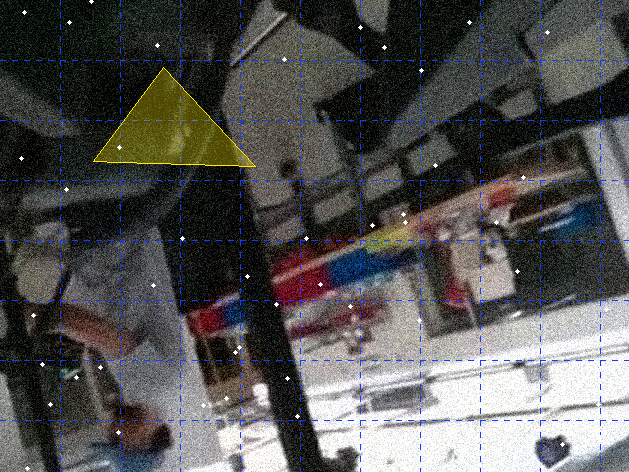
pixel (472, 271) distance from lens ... 3.88 m
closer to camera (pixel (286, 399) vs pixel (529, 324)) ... pixel (286, 399)
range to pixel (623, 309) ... 4.82 m
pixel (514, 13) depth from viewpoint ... 0.06 m
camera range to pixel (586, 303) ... 4.94 m
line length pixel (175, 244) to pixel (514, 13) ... 3.53 m
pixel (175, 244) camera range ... 3.52 m
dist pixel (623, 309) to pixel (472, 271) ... 1.61 m
